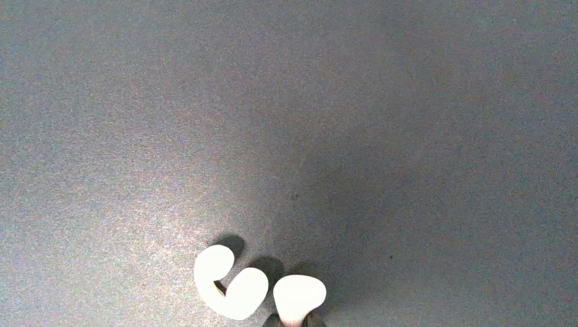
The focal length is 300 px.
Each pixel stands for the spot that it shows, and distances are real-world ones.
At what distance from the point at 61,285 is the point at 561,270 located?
0.191m

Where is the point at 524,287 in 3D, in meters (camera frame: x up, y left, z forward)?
(-0.046, -0.089, 0.109)

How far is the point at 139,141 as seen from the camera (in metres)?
0.111

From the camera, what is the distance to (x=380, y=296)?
11.1cm

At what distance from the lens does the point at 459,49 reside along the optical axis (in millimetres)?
105

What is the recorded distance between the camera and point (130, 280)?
11.3 centimetres

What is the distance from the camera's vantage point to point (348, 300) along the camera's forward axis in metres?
0.111

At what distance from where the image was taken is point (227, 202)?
0.111m

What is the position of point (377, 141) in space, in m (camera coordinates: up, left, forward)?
(0.009, -0.034, 0.108)

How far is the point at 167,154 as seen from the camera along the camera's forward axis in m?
0.110

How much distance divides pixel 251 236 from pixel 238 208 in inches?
0.44

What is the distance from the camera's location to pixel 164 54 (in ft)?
0.356

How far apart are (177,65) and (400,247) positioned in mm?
107

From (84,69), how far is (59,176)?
0.137 feet

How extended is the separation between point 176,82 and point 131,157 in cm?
3.3

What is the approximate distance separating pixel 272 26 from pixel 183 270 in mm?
97

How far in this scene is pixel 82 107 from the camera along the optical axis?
4.35 inches

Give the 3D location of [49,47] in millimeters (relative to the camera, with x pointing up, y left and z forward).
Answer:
(44, 89, 109)
